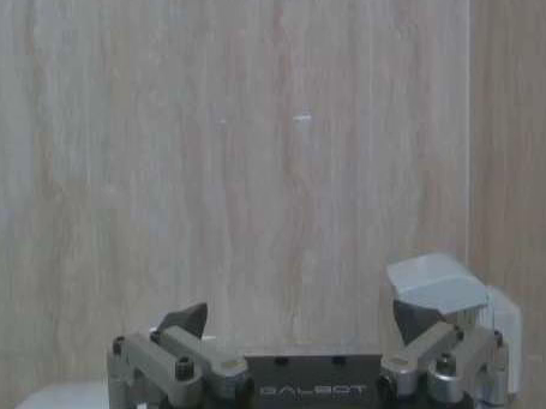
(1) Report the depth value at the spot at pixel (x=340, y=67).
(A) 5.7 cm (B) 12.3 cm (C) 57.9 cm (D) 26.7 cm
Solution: C
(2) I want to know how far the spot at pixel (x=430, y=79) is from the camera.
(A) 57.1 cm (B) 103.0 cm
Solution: A
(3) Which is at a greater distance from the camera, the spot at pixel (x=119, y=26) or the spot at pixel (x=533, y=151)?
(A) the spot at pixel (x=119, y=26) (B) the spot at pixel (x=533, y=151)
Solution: A
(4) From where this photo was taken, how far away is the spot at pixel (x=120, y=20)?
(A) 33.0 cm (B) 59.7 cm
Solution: B
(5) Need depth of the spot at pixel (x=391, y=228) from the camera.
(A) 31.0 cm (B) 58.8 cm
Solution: B
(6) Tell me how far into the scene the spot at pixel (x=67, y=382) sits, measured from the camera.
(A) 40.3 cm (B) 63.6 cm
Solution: B
